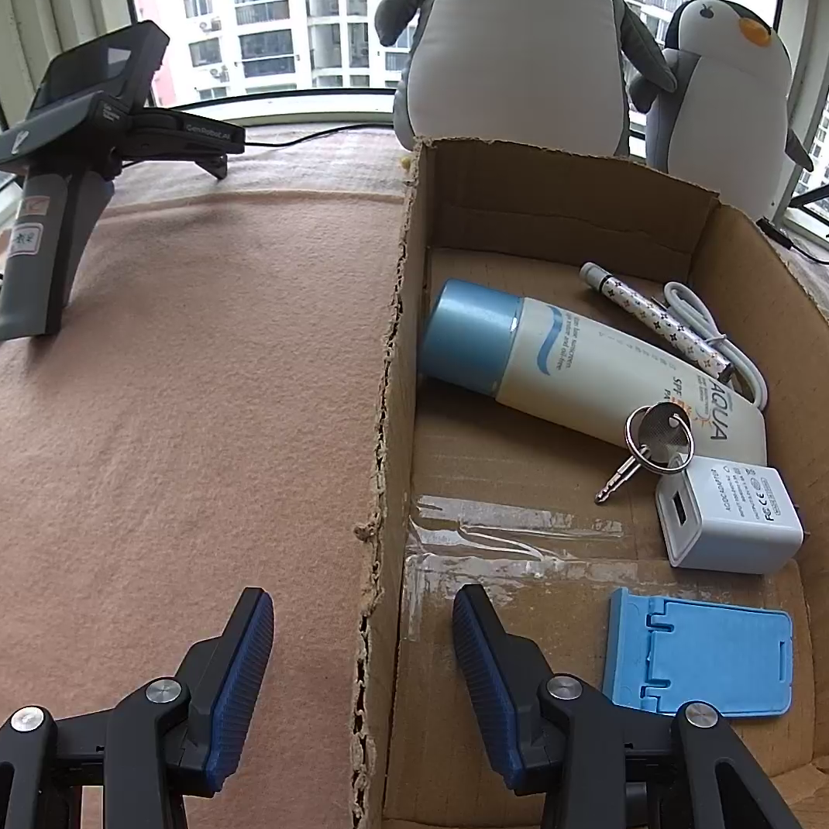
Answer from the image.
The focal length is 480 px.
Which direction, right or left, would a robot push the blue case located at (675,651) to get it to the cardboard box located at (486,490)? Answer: left
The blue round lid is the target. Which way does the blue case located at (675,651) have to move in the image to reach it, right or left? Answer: left
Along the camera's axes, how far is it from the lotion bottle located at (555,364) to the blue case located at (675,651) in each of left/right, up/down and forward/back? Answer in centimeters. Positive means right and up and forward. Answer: +2.8, -8.6, -3.3
